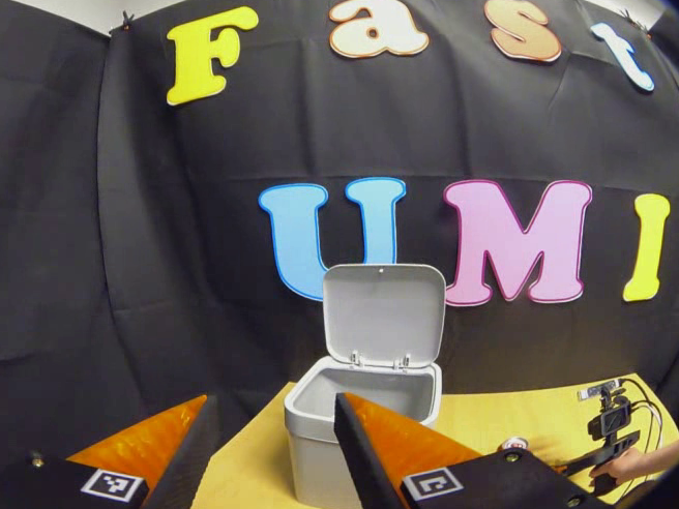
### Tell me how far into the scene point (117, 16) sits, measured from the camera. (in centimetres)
67.8

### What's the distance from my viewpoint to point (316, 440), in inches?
16.1

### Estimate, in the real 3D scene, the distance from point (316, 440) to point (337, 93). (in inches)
31.1

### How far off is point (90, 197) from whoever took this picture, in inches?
27.1

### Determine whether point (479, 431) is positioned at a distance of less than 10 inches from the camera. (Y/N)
N

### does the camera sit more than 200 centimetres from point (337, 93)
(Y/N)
N

